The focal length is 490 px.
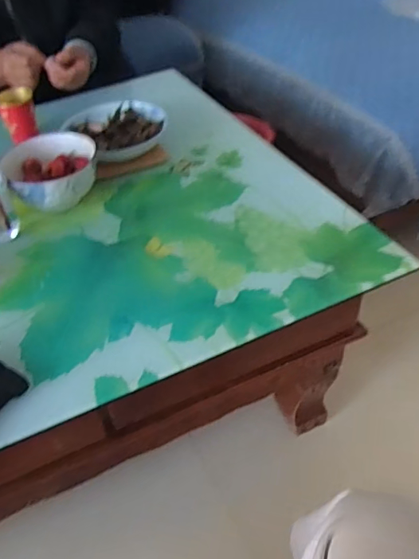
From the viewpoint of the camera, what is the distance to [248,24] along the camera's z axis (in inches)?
59.40

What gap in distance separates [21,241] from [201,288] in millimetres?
307

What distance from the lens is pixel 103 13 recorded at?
1170mm

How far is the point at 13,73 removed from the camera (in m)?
0.997

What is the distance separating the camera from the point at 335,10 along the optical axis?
1423 mm

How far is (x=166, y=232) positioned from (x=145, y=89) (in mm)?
508

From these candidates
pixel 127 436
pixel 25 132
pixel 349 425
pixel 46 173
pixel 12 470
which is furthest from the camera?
pixel 349 425

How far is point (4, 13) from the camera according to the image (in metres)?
1.129

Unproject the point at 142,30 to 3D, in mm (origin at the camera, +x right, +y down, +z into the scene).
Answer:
(-183, -678, 1323)

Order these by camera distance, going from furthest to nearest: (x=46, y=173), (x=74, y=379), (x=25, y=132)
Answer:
(x=25, y=132) → (x=46, y=173) → (x=74, y=379)

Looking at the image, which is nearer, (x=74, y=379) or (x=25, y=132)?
(x=74, y=379)

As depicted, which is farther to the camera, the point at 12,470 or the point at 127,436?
the point at 127,436

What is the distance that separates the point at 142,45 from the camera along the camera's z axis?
4.357ft

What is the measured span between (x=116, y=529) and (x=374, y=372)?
2.074 ft

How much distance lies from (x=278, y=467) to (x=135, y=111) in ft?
2.536

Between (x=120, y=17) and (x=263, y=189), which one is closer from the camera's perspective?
(x=263, y=189)

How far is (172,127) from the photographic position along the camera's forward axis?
926 millimetres

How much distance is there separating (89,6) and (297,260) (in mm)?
858

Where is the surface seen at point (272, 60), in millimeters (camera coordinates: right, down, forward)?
(166, -582, 1307)

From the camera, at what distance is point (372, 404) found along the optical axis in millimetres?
1086

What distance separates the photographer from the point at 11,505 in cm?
64.8

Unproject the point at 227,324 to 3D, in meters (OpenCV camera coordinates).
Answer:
(0.021, 0.055, 0.587)

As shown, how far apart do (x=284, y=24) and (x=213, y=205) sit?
37.28 inches
